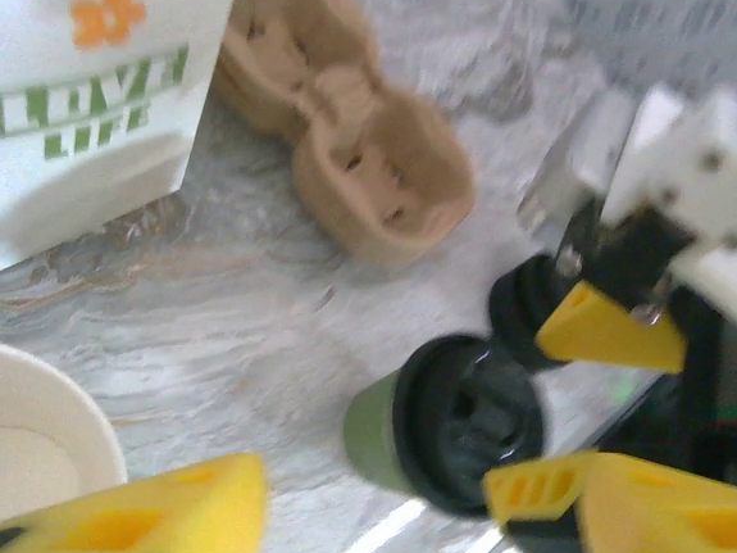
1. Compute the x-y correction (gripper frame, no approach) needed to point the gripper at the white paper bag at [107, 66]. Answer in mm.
left 112 mm; up 68 mm
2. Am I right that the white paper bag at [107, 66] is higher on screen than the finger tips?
yes
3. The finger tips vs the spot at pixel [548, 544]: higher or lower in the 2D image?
higher
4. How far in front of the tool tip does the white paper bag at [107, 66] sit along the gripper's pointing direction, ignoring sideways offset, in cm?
around 12.3 cm
